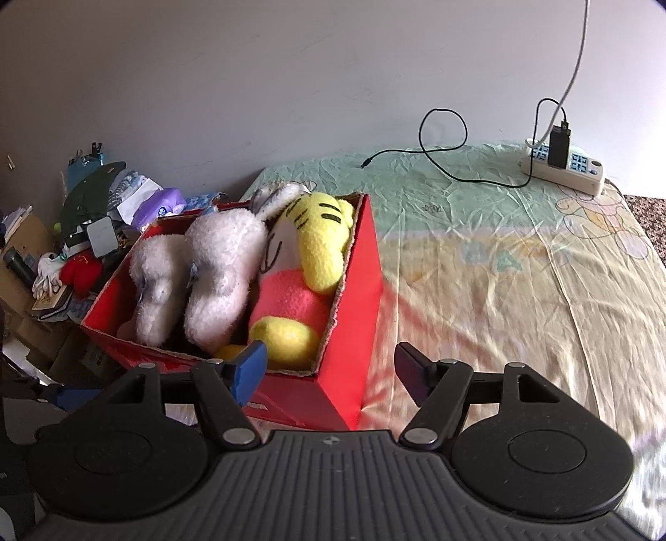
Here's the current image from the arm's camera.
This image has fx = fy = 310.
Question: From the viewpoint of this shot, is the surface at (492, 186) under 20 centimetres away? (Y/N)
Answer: N

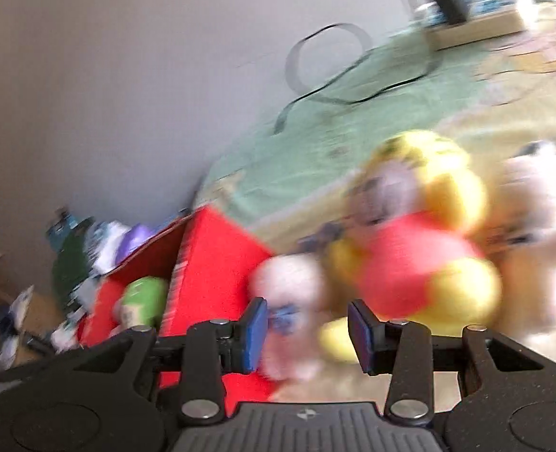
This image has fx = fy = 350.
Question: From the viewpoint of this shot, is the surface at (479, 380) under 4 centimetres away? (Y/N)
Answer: N

